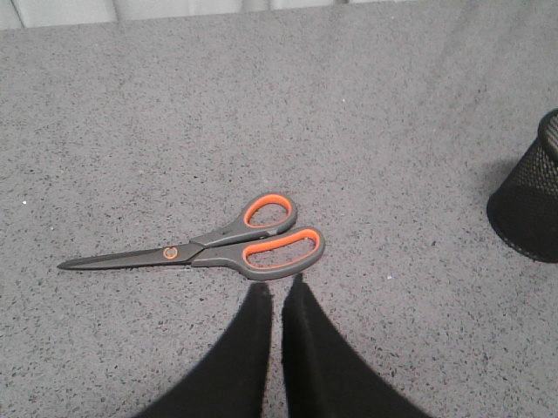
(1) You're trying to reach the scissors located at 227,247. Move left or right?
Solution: Left.
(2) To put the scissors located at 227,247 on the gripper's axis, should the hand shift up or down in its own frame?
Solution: Down.
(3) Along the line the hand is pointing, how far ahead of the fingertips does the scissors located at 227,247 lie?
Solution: 20.3 centimeters.
